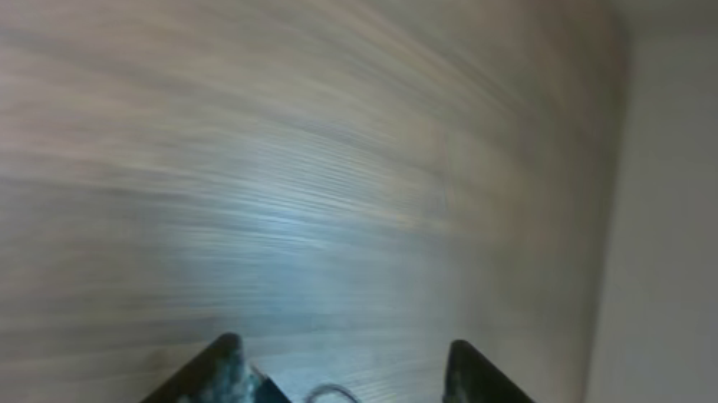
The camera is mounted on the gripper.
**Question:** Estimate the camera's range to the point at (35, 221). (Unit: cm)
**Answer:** Around 19.5 cm.

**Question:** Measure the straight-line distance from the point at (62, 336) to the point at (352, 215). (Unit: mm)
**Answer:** It's about 192 mm.

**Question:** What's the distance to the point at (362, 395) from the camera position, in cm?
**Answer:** About 36.7 cm.

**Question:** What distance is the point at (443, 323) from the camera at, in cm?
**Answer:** It's 44.8 cm away.

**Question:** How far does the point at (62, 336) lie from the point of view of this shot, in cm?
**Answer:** 20.7 cm.

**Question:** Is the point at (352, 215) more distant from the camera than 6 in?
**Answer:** Yep.

